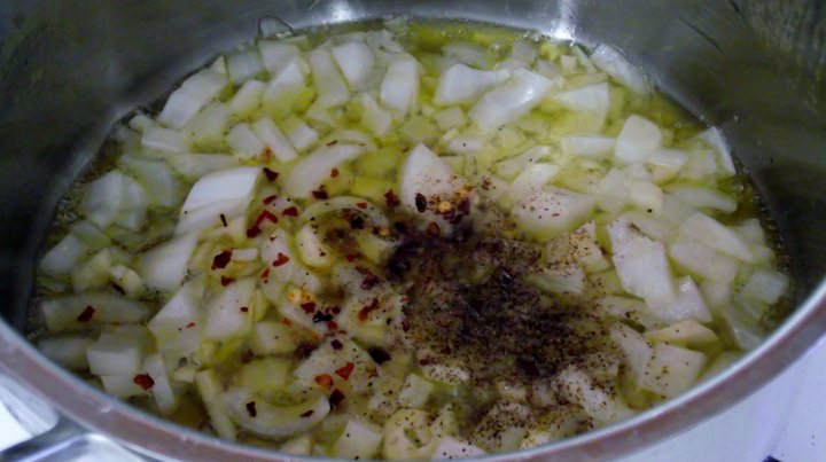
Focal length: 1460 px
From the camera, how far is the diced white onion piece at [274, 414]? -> ~0.349 m.
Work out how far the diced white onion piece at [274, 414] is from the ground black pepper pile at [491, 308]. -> ~0.060 m.
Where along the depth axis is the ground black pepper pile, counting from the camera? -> ~0.365 m.
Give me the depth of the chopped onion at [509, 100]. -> ~0.414 m.
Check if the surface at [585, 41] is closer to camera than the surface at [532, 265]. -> No.
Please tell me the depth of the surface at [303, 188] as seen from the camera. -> ~0.396 m.
